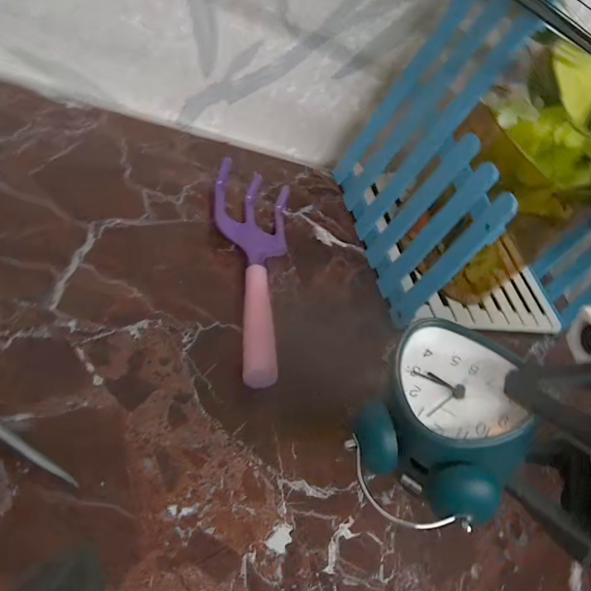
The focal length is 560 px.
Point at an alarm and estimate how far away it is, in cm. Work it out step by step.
Location: (450, 435)
Edge pixels: (384, 399), (514, 471)
Apparent size = √((514 − 384)² + (471 − 399)²) = 149 px
True size ≈ 7.3 cm
Depth = focal length × true size ÷ apparent size = 560 × 7.3 ÷ 149 = 27.4 cm
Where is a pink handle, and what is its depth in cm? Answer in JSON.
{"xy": [257, 287], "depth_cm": 45.1}
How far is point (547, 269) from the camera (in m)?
0.759
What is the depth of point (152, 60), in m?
0.525
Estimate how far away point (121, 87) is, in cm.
53.3
